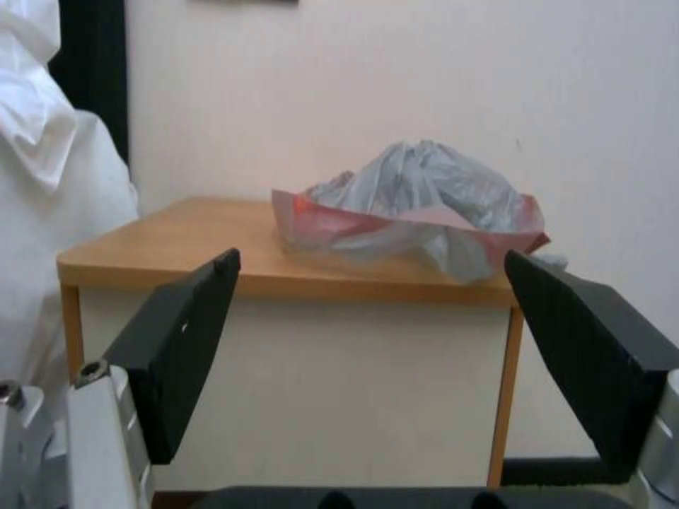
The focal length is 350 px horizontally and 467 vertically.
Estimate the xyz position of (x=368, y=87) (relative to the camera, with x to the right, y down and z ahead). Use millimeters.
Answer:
(47, -205, 572)

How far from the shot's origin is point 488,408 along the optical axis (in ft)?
1.053

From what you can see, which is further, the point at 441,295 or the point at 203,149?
the point at 203,149

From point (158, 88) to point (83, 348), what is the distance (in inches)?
15.45

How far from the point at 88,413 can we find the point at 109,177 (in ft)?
1.560

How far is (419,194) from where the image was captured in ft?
0.985

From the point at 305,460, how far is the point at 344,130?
1.327 ft

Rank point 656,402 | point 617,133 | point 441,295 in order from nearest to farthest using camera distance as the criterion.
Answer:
point 656,402, point 441,295, point 617,133

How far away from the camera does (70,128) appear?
36.7 cm

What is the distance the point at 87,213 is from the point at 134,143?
212 millimetres

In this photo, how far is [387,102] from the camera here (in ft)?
1.893

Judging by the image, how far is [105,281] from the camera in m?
0.261

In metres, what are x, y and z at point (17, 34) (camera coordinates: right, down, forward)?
(-0.326, -0.166, 0.350)

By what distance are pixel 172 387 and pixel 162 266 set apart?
20.7 centimetres

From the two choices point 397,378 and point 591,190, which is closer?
point 397,378

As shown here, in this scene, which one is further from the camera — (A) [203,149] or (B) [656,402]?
(A) [203,149]

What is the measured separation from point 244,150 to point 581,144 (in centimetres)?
57.3

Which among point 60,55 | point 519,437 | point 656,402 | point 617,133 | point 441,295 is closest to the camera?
point 656,402

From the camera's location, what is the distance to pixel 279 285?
0.856ft

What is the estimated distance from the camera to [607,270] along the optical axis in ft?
2.078

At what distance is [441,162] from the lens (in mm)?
319

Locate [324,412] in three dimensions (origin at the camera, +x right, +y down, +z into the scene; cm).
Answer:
(-1.4, 10.5, 30.5)

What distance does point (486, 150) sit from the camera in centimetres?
59.1
